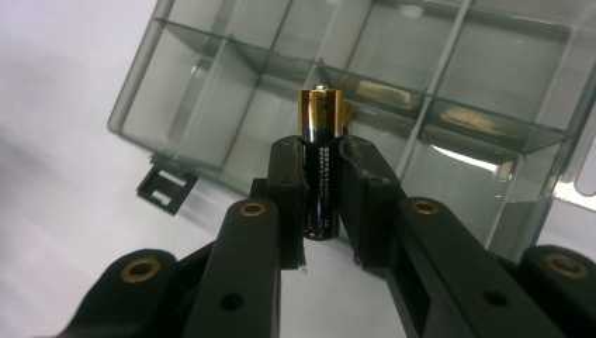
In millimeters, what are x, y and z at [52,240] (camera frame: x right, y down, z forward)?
(-178, 52, 221)

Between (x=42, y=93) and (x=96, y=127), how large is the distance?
0.231ft

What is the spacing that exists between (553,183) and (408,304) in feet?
0.237

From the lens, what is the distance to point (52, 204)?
0.738ft

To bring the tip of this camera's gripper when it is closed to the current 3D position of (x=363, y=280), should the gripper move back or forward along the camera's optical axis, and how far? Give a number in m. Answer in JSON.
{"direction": "forward", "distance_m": 0.039}

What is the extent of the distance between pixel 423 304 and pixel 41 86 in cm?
31.1

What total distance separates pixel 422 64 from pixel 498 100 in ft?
0.129

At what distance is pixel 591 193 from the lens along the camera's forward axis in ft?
0.420

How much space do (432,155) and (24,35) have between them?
33.8 centimetres

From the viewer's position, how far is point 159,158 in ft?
0.507

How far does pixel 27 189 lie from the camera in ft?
0.775

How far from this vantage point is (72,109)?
23.1cm

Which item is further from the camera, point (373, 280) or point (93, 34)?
point (93, 34)

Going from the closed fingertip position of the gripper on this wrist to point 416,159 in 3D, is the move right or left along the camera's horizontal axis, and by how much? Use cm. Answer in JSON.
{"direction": "right", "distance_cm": 5.0}

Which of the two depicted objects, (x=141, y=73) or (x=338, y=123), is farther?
(x=141, y=73)

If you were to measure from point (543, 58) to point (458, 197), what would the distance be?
0.074 metres

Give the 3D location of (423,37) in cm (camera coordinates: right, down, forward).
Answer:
(6.5, -6.7, 15.6)

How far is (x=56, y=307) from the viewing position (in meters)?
0.212

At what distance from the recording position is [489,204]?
0.139m

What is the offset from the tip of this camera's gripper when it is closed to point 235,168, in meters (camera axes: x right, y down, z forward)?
(-0.045, -0.007, 0.068)

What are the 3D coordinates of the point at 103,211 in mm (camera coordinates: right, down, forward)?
(-133, 30, 208)

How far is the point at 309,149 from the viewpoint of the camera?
0.302 feet

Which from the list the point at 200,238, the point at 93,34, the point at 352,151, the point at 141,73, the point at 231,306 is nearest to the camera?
the point at 231,306

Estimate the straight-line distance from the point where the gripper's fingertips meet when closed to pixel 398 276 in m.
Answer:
0.047

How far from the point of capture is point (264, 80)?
7.09 inches

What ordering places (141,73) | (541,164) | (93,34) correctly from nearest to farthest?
1. (541,164)
2. (141,73)
3. (93,34)
